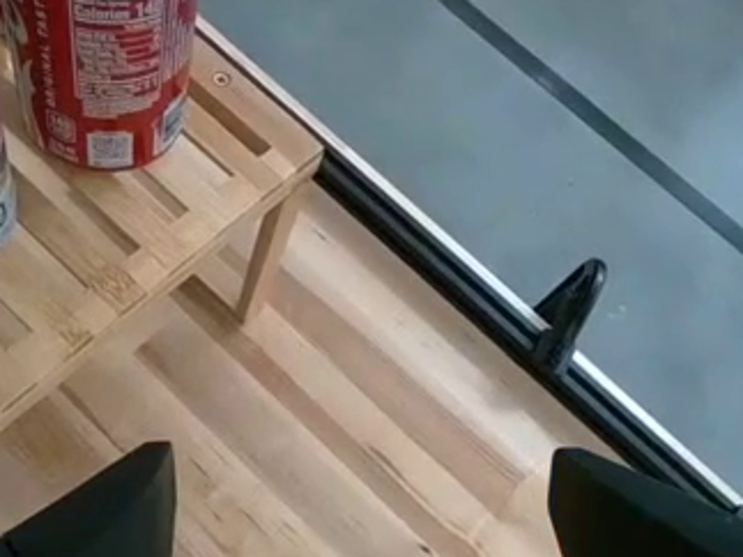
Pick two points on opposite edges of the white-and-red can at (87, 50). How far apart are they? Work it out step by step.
True span ≈ 5.9 cm
Opposite edges: (14, 50), (189, 50)
Span in pixels = 189 − 14 = 175 px
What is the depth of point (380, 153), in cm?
169.9
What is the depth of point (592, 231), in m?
1.748
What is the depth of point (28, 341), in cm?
27.5
